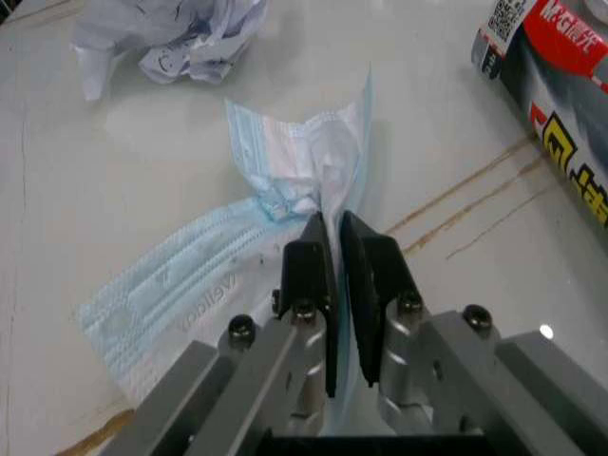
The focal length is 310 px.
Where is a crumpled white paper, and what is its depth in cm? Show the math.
Location: (172, 39)
Edges: (74, 50), (242, 50)
Apparent span = 242 − 74 = 168 px
Actual span ≈ 11.4 cm
Depth = focal length × actual span ÷ apparent span = 310 × 11.4 ÷ 168 = 21.0 cm
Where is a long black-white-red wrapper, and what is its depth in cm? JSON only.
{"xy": [551, 85], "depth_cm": 12.6}
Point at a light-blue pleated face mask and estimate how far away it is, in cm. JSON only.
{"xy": [242, 256], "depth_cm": 13.7}
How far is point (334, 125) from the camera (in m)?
0.15
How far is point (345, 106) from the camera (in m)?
0.17
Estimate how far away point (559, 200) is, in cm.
12.3
